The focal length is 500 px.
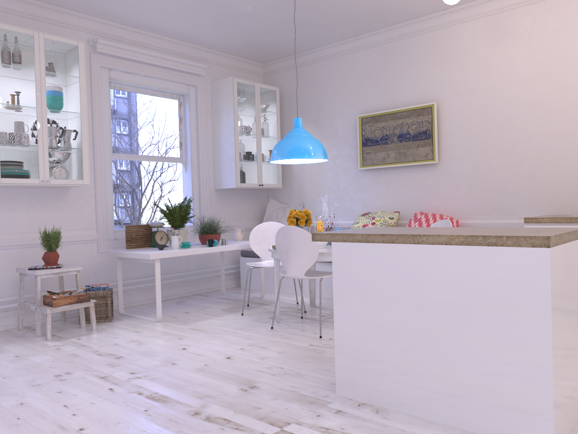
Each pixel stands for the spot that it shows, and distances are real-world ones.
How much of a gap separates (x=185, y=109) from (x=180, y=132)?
11.3 inches

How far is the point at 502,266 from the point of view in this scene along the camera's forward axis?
2037mm

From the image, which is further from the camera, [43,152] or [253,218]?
[253,218]

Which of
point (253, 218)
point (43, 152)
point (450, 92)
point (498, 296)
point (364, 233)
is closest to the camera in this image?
point (498, 296)

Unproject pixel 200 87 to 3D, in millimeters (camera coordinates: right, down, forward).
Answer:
(-1065, -1560, 6052)

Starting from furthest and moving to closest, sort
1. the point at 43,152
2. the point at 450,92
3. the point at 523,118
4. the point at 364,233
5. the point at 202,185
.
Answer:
1. the point at 202,185
2. the point at 450,92
3. the point at 523,118
4. the point at 43,152
5. the point at 364,233

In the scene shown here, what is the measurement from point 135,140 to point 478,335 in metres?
4.46

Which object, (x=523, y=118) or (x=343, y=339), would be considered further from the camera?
(x=523, y=118)

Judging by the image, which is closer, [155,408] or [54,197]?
[155,408]

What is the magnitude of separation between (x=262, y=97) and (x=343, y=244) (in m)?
4.13

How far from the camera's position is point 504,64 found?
4.79 m

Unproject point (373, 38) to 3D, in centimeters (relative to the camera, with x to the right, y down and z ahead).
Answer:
(96, -203, 570)

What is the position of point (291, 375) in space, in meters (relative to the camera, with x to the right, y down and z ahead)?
(0.02, 0.93, 2.94)

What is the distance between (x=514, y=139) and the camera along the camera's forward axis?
4.75 metres

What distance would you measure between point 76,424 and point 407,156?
4.15 m

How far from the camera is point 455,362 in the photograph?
218cm

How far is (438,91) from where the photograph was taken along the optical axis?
17.2 feet

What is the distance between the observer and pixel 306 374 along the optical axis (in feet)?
9.69

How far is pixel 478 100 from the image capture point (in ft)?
16.3

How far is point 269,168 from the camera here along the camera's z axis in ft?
20.9

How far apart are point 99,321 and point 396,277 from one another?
10.3 ft

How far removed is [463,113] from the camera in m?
5.06

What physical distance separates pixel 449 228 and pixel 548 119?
2491 mm
